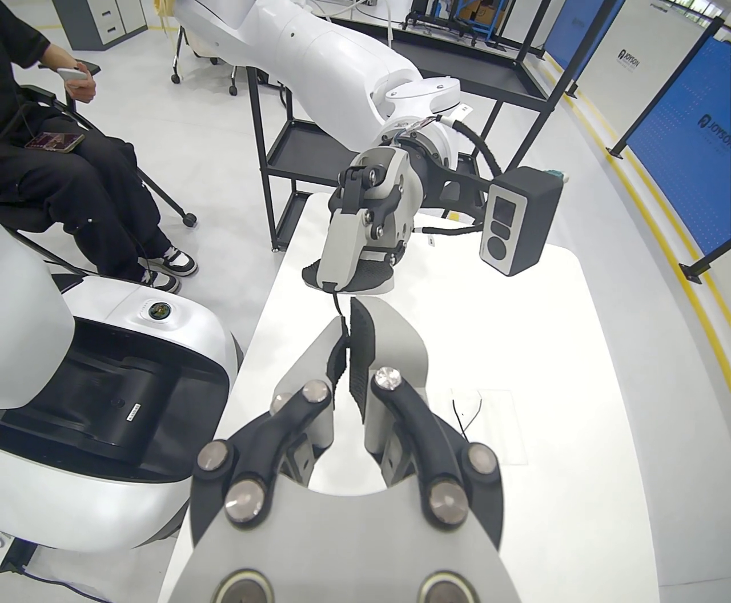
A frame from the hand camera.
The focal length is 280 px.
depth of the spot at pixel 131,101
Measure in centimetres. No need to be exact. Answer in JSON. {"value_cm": 151}
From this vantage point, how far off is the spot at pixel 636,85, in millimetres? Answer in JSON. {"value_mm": 1859}
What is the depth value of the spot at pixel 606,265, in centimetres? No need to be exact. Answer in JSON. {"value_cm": 145}
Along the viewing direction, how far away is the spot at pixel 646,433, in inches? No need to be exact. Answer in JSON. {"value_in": 39}
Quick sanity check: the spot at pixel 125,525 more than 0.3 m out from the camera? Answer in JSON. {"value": true}
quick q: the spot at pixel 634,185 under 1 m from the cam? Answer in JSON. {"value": false}
